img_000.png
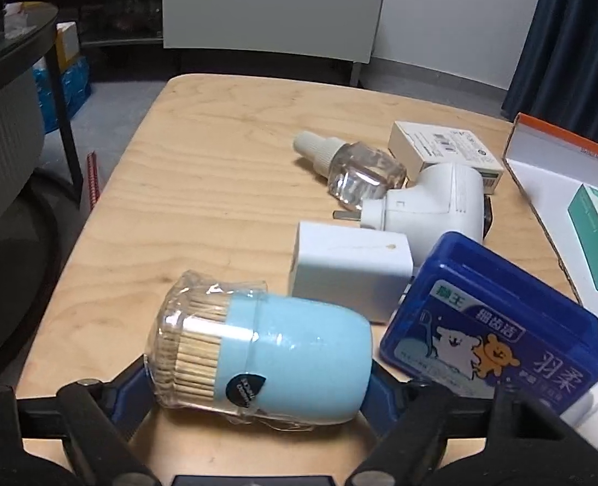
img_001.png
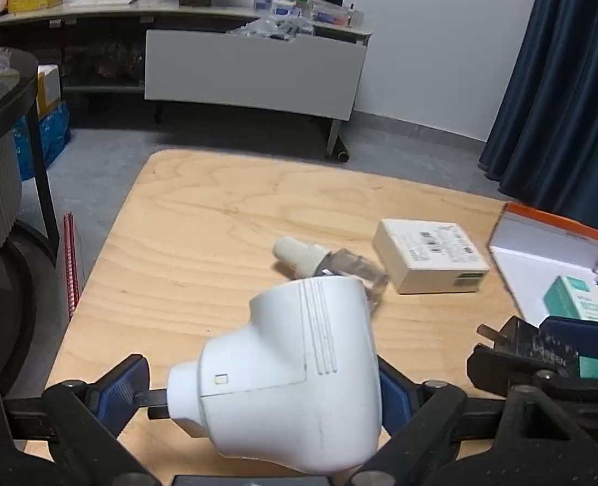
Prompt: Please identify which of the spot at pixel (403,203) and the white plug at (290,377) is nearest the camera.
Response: Of the spot at pixel (403,203) and the white plug at (290,377), the one in front from the camera's view is the white plug at (290,377).

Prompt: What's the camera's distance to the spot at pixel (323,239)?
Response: Looking through the camera, the spot at pixel (323,239) is about 0.320 metres away.

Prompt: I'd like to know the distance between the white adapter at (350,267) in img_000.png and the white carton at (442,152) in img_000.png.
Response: The estimated distance from the white carton at (442,152) in img_000.png to the white adapter at (350,267) in img_000.png is 0.164 metres.

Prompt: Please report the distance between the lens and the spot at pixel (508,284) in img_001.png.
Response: From where the picture was taken, the spot at pixel (508,284) in img_001.png is about 0.321 metres away.

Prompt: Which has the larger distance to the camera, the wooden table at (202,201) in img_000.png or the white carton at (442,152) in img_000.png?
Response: Measured from the camera, the farther of the wooden table at (202,201) in img_000.png and the white carton at (442,152) in img_000.png is the white carton.

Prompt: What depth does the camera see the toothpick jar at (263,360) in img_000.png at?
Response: Along the camera's viewing axis, the toothpick jar at (263,360) in img_000.png is 0.114 metres out.

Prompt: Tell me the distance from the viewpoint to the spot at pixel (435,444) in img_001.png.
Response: From the lens, the spot at pixel (435,444) in img_001.png is about 0.072 metres away.

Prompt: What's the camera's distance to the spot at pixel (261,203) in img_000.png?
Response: The camera is separated from the spot at pixel (261,203) in img_000.png by 0.248 metres.

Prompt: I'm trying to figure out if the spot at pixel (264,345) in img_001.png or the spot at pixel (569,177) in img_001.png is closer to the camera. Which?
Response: Looking at the spot at pixel (264,345) in img_001.png and the spot at pixel (569,177) in img_001.png, what sits nearer the lens is the spot at pixel (264,345) in img_001.png.

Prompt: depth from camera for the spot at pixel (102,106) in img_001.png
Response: The camera is separated from the spot at pixel (102,106) in img_001.png by 1.355 metres.

